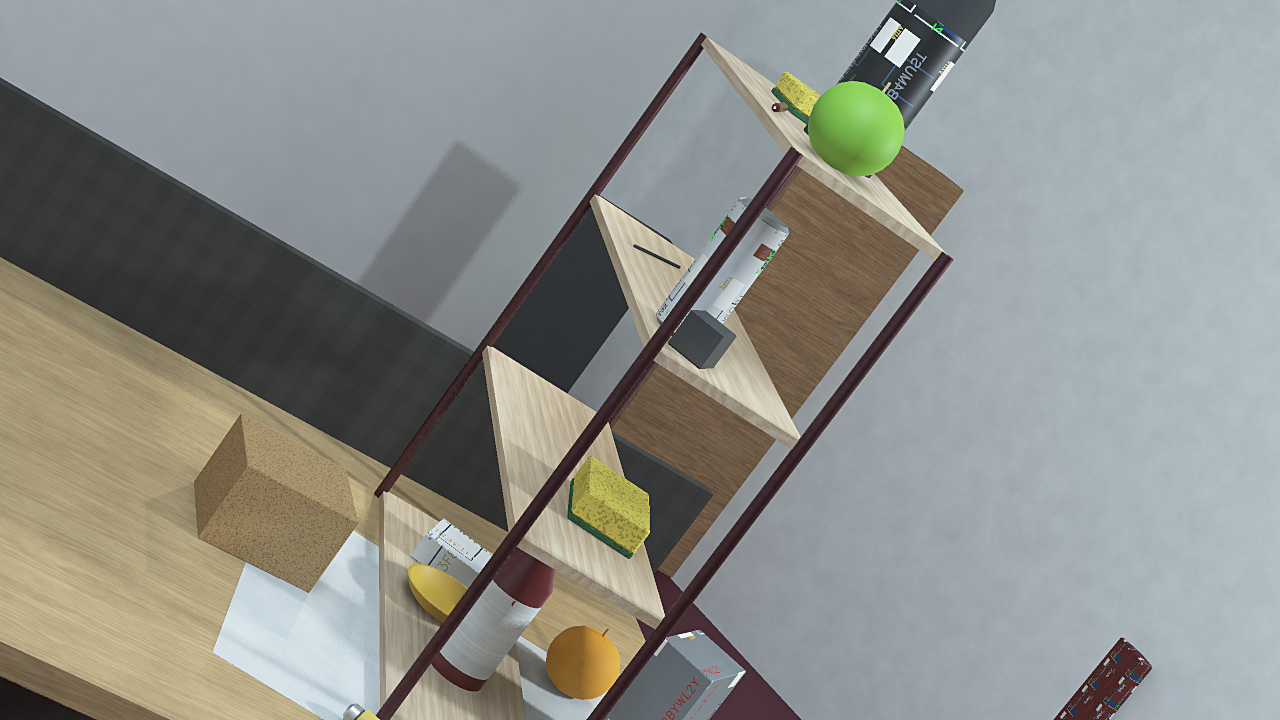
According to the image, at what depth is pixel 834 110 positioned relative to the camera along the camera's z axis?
5.709 ft

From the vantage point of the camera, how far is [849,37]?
5500 millimetres

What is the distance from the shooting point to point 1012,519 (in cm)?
493.2

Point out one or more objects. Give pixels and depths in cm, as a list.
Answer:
- block [702, 339]: 178.0 cm
- box [274, 504]: 192.1 cm

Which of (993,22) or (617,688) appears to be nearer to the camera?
(617,688)

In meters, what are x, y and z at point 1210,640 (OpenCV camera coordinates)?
(1.252, 0.616, 4.595)

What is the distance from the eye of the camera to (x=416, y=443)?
7.476 ft

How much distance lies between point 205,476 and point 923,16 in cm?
79.6

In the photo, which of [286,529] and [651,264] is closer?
[286,529]

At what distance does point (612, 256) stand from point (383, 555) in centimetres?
40.1

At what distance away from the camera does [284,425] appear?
2305 mm

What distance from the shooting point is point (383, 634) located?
6.478 feet

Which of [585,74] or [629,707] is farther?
[585,74]

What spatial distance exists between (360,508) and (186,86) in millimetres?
2730

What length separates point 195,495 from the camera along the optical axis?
1990mm

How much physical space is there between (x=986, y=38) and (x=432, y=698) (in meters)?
3.681

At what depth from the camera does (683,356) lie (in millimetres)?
1788

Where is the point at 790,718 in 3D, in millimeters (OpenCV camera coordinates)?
(366, 873, 5099)
